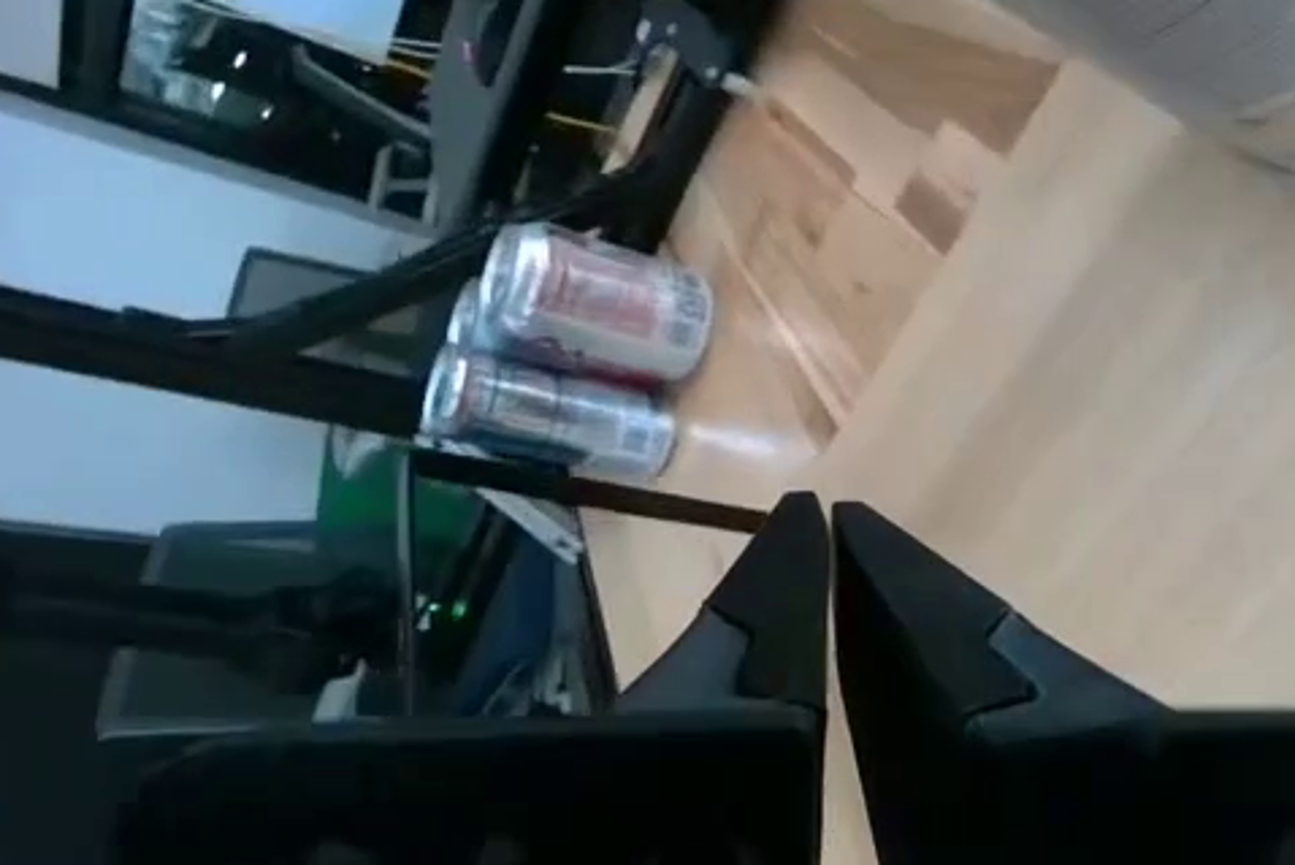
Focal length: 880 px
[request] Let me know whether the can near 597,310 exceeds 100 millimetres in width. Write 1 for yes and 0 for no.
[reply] 0
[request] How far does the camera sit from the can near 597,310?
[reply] 471 millimetres
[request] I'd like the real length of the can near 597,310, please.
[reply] 127 millimetres
